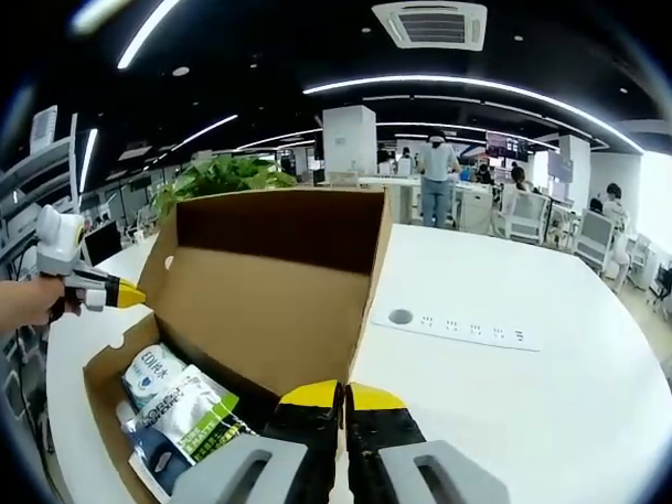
1. If I drew a straight line from point <416, 379> to the socket strip @ <464, 326>, how long would it be? Tell me briefly.
Straight line: 13.8 cm.
2. Work out how far point <397, 341> is from point <343, 296>. Tell me briefly.
18.6 cm
3. which is deeper the socket strip @ <464, 326> or point <312, 341>
Answer in a sentence.
The socket strip @ <464, 326> is farther.
4. What's nearer the camera in this picture, point <332, 153> or point <416, 379>? Answer in a sentence.
Point <416, 379> is closest.
